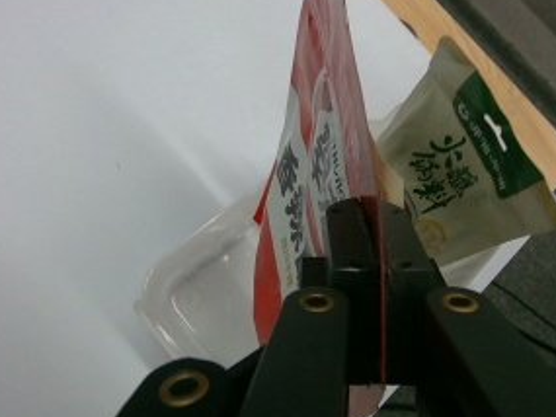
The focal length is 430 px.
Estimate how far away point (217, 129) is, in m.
0.367
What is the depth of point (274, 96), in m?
0.393
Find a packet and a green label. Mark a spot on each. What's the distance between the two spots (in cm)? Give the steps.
Packet: at (478, 201), depth: about 28.8 cm
Green label: at (510, 168), depth: about 24.5 cm
Difference in the image plane: about 1.9 cm
Depth difference = 28.8 - 24.5 = 4.3 cm
Distance = sqrt(difference in the image plane^2 + depth difference^2) = sqrt(1.9^2 + 4.3^2) = 4.7 cm
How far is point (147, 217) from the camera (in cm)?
32.8
